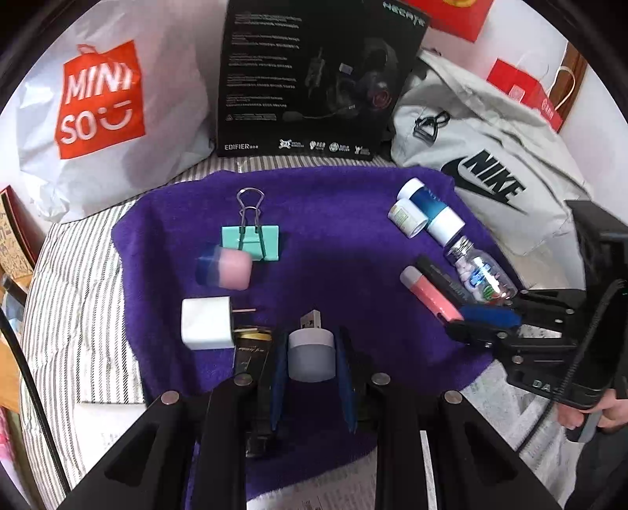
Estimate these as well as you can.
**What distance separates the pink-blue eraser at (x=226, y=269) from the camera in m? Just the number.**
0.138

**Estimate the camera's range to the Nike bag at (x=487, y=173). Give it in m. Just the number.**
0.234

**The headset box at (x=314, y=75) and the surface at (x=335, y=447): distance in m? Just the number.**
0.318

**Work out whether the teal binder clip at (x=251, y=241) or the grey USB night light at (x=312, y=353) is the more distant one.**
teal binder clip

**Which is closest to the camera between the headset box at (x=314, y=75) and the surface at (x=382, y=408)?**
surface at (x=382, y=408)

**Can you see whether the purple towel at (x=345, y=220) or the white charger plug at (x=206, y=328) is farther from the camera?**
purple towel

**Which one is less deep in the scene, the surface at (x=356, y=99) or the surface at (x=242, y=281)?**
surface at (x=242, y=281)

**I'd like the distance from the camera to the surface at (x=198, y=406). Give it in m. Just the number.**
0.067

